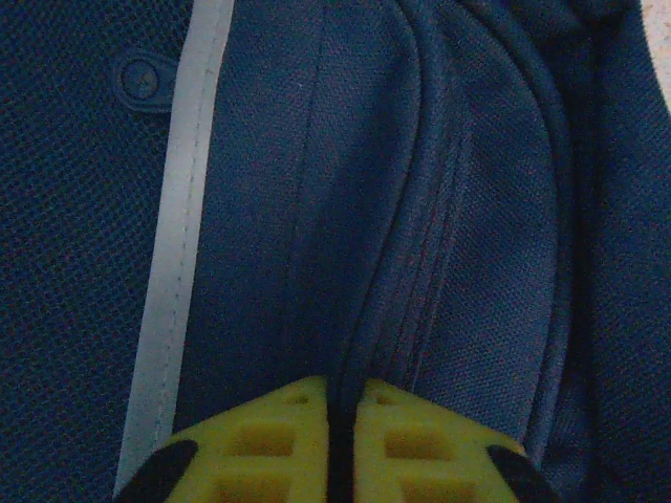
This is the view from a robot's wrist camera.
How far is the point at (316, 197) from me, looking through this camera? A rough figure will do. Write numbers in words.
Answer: ten centimetres
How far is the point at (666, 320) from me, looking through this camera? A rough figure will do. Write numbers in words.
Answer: ten centimetres
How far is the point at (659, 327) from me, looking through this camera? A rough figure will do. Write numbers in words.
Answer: ten centimetres
